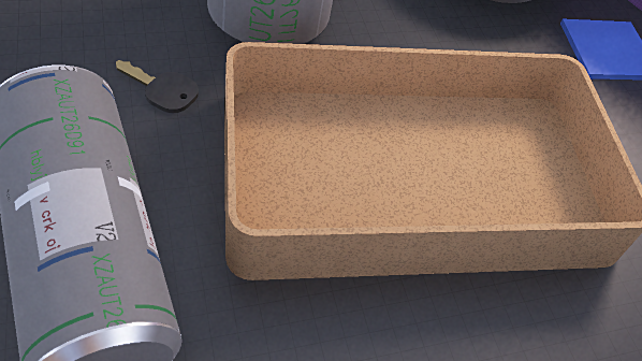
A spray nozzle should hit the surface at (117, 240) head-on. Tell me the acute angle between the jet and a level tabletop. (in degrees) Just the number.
63
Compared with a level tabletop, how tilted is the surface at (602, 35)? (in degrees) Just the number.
0
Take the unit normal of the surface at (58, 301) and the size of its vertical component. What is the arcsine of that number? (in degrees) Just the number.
67
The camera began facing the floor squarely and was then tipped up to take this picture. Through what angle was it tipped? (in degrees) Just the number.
37
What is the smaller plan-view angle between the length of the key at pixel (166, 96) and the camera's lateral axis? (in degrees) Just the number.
30
